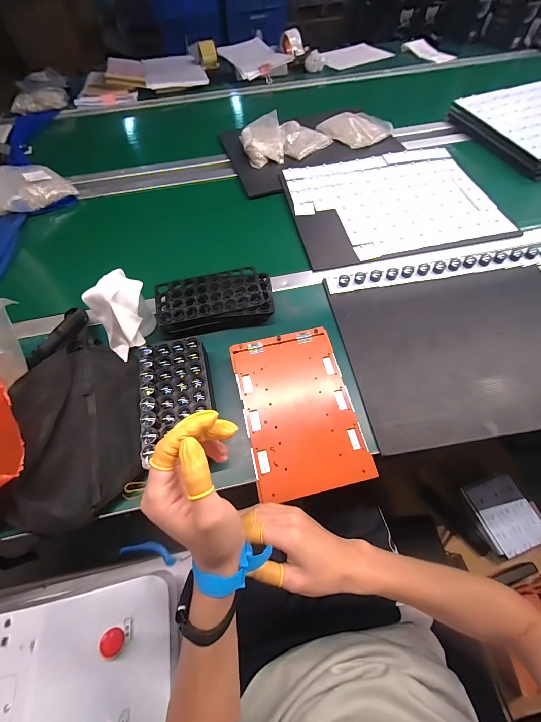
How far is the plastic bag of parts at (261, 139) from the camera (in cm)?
82.2
